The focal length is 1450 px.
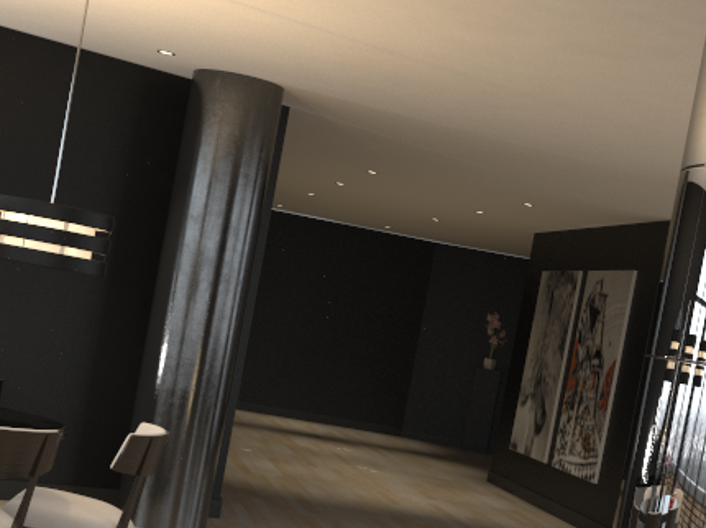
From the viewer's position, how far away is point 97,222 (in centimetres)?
608

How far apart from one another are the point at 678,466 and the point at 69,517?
9.43 feet

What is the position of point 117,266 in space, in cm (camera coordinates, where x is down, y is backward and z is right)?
(2, -899, -144)

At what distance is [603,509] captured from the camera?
39.7 ft

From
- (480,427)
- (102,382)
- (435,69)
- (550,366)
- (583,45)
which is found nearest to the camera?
(583,45)

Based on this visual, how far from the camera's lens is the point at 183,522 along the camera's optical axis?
8562mm

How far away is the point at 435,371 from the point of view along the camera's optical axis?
19.9 meters

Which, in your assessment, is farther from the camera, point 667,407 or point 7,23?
point 7,23

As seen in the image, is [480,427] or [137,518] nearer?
[137,518]

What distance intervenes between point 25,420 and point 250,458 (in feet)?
24.8

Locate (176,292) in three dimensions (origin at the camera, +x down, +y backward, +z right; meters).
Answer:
(0.18, -8.59, -1.04)

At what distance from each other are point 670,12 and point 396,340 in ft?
48.3

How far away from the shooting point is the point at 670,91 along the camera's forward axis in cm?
672

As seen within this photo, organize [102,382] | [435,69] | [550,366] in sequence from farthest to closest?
1. [550,366]
2. [102,382]
3. [435,69]

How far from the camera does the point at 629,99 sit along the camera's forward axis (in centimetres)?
711

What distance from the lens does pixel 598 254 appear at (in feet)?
44.2

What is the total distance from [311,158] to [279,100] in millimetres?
3615

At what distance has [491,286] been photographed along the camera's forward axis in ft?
65.3

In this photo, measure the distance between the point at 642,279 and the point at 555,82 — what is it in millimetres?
5514

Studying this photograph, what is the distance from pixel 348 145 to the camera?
36.2 feet

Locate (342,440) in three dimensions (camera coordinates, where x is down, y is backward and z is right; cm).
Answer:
(215, -1754, -13)

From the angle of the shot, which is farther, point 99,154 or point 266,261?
point 266,261

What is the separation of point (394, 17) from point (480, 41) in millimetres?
419
